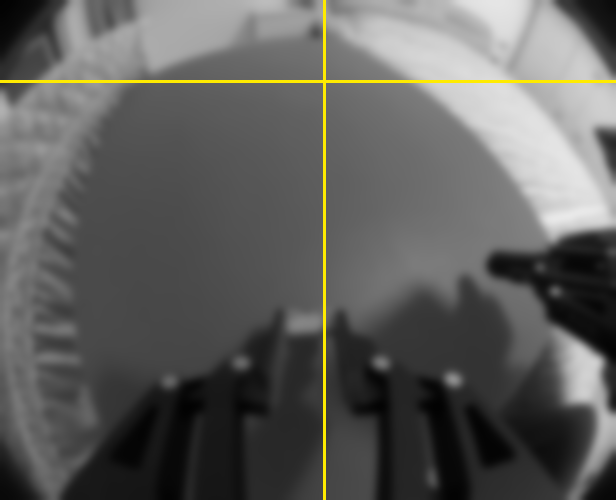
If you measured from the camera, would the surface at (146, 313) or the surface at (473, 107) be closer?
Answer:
surface at (146, 313)
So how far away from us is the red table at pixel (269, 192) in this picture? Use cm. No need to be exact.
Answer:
18
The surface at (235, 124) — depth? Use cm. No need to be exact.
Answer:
22
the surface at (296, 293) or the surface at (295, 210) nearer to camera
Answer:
surface at (296, 293)
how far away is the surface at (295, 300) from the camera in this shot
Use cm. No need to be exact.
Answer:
15
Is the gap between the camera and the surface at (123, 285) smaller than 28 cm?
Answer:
yes
